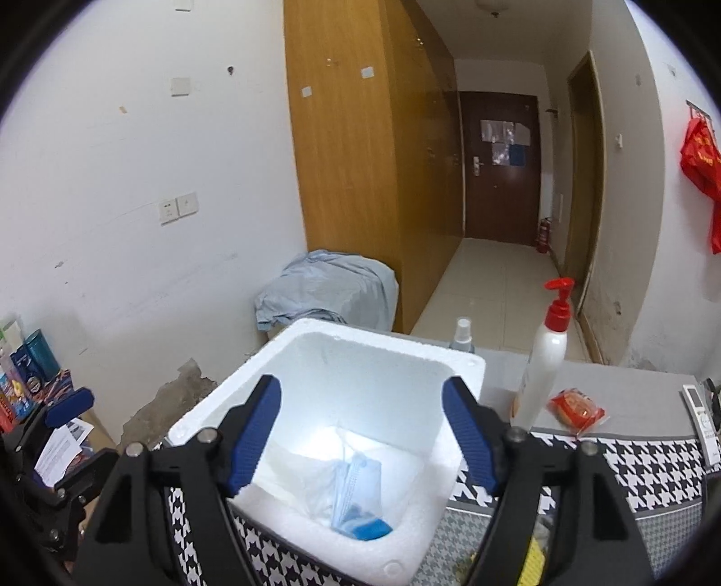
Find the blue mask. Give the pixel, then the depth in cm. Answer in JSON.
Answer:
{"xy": [360, 500], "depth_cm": 22.3}

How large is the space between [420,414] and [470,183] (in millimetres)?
3668

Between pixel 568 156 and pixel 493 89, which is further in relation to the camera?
pixel 493 89

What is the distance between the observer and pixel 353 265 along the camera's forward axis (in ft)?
4.609

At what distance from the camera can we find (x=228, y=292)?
1.166 metres

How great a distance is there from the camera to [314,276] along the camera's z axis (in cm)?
139.1

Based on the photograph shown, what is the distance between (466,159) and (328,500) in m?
3.779

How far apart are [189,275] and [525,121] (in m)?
3.781

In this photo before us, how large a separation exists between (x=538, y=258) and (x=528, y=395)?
3207mm

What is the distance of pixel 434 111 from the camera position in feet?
5.531

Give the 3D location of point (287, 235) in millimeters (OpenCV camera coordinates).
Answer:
(-404, -394, 1455)

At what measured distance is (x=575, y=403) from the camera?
278 mm

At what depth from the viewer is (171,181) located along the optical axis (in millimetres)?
794

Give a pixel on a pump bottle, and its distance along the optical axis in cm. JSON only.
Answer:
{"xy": [545, 356], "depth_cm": 23.4}

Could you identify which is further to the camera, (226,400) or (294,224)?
(294,224)

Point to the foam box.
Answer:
(453, 369)

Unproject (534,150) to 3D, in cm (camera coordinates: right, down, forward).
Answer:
(216.4, -195.4, 253.3)

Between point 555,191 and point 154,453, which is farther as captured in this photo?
point 555,191

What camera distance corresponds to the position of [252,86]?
37.54 inches

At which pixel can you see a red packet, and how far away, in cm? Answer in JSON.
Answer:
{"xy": [575, 408], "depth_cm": 27.2}

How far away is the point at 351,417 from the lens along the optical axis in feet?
0.953

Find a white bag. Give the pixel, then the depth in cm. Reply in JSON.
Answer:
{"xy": [311, 473], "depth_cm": 24.1}
